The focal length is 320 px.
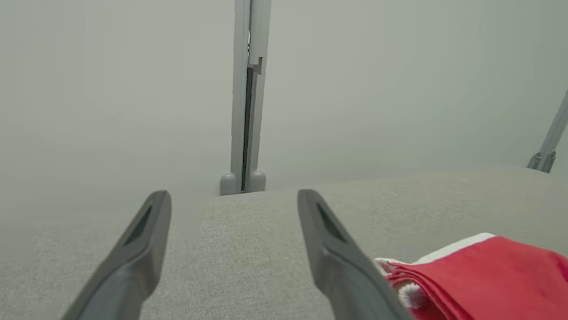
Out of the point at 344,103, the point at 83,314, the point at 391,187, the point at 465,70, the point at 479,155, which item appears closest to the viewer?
the point at 83,314

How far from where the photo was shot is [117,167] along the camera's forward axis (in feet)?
2.11

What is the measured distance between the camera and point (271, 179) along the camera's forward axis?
813 mm

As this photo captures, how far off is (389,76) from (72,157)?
0.73 metres

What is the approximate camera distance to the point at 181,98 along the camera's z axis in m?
0.64

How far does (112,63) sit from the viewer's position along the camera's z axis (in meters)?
0.56

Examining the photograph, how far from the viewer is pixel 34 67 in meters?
0.52

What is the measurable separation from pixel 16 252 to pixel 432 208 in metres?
0.48

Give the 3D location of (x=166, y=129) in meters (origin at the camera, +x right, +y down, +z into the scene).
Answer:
(-0.246, -0.064, 0.653)

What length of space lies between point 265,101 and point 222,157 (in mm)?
160

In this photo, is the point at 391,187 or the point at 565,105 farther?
the point at 565,105

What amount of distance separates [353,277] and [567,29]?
4.031ft

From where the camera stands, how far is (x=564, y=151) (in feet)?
3.79

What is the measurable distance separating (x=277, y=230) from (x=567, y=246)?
1.062 feet

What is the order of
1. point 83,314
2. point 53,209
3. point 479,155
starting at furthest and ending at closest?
point 479,155 > point 53,209 > point 83,314

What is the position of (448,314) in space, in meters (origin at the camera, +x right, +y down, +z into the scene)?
(0.122, 0.115, 0.245)

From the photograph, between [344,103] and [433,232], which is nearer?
[433,232]

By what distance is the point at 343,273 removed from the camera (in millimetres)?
76

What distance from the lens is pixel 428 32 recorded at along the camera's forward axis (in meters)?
0.80

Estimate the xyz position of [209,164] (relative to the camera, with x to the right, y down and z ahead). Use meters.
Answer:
(-0.173, 0.011, 0.727)

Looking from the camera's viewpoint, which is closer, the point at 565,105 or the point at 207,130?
the point at 207,130

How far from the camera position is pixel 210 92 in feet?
2.17

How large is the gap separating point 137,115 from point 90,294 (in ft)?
2.05
